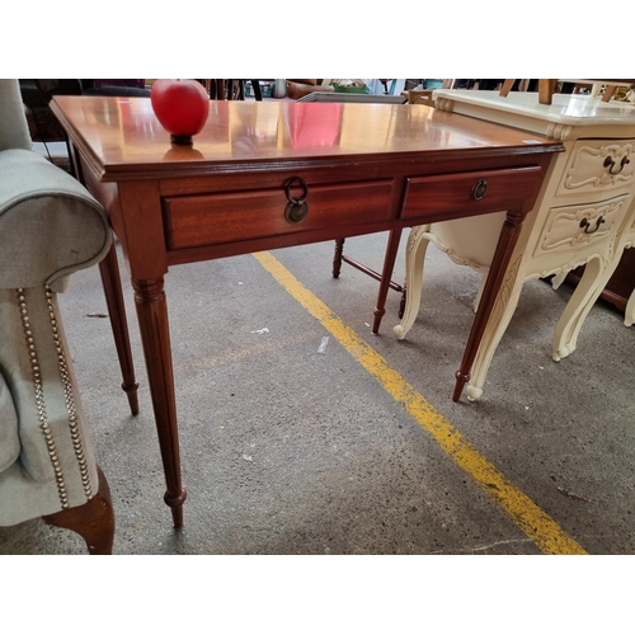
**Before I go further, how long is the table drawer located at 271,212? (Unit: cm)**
40.2 cm

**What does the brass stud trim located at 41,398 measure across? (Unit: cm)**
1.3 cm

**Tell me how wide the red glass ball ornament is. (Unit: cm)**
9.2 cm

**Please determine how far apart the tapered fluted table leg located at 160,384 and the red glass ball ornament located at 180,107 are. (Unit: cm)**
51.1 cm

